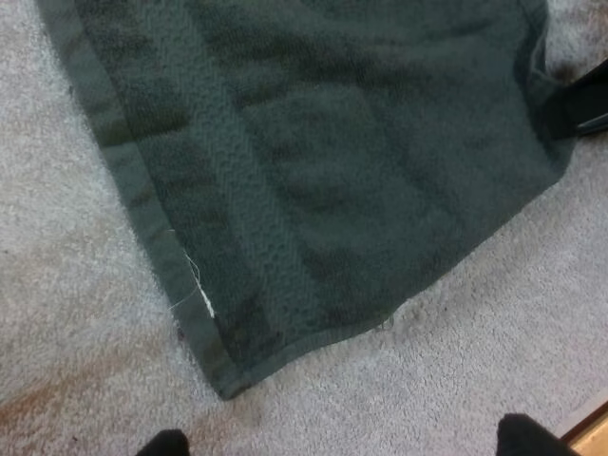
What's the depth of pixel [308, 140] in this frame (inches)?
12.2 in
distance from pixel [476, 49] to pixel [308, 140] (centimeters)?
12.3 cm
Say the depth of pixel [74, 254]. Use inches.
10.6 in
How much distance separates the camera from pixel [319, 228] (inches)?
11.9 in
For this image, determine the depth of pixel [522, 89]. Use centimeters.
35.1 cm
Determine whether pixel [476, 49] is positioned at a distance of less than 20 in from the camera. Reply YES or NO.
YES
